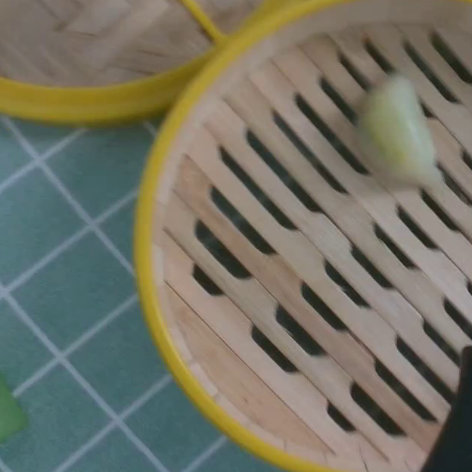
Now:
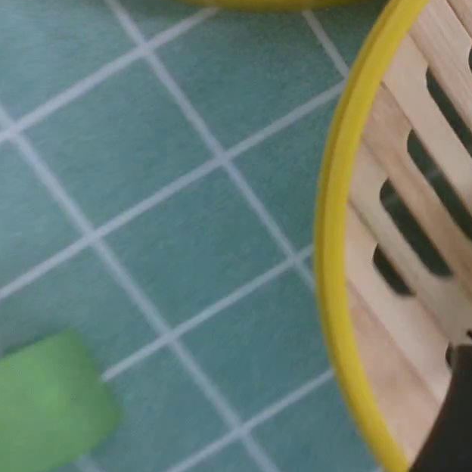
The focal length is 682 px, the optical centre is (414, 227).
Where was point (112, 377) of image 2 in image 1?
[20, 392]
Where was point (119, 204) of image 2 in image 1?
[22, 266]
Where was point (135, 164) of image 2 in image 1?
[31, 238]
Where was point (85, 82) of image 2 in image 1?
out of view
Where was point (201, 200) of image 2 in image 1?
[79, 258]
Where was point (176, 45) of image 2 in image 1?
[59, 155]
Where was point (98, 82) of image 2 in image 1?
[5, 187]
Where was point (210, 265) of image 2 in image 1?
[88, 302]
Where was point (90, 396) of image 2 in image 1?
[5, 401]
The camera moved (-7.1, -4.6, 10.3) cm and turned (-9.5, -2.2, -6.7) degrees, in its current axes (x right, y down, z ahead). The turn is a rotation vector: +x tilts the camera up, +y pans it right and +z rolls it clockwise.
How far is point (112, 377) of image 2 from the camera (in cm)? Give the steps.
Same point in image 1: (20, 392)
Lens distortion: small
Corrected for the turn = (20, 392) rotated by (9.5, 2.2, 6.7) degrees = (52, 231)
Shift in y = 231 - 377 = -146 px
Pixels from centre = 231 - 227 = 4 px
Depth = (focal length * move down - pixels from centre * move ahead) / shift = (682 * (-4.6) - 4 * 10.3) / (-146) = (-3137.2 - 41.2) / (-146) = -3178.4 / (-146) = 21.8 cm
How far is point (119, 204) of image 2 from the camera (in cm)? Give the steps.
Same point in image 1: (22, 266)
Lens distortion: small
Corrected for the turn = (22, 266) rotated by (9.5, 2.2, 6.7) degrees = (57, 109)
Shift in y = 109 - 204 = -95 px
Pixels from centre = 109 - 227 = -118 px
Depth = (focal length * move down - pixels from centre * move ahead) / shift = (682 * (-4.6) - (-118) * 10.3) / (-95) = (-3137.2 - (-1215.4)) / (-95) = -1921.8 / (-95) = 20.2 cm
